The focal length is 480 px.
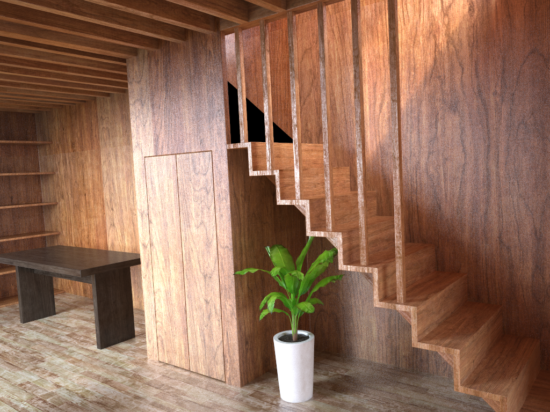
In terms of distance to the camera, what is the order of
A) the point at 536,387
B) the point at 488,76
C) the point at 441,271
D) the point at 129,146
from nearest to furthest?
the point at 536,387
the point at 488,76
the point at 441,271
the point at 129,146

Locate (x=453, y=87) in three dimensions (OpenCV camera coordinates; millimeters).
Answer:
(1051, -752, 2942)

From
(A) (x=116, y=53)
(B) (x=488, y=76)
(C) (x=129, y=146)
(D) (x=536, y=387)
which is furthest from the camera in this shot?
(C) (x=129, y=146)

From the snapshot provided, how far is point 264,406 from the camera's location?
9.37 ft

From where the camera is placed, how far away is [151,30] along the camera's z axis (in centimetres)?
294

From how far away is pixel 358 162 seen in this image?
250cm

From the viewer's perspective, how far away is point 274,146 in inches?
121

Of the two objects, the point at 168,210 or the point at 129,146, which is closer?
the point at 168,210

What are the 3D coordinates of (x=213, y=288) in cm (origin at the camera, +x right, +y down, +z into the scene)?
(-47, 54, 320)

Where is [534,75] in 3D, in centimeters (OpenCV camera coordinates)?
(141, -75, 267)

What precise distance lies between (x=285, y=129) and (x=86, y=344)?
251cm

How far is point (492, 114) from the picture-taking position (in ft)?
9.24

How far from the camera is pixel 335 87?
3.44 m

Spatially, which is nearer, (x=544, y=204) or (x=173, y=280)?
(x=544, y=204)

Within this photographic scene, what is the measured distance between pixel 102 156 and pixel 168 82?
2.37 m

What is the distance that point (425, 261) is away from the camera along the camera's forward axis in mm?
2976

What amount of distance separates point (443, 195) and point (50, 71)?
3.15 meters

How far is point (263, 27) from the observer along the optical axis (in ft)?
9.16

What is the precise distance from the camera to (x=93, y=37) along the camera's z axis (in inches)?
117

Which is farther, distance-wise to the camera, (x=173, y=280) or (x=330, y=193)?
(x=173, y=280)

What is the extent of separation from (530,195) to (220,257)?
1917 millimetres

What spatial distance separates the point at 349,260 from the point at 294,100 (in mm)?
959

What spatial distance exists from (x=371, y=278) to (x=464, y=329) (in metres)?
0.59
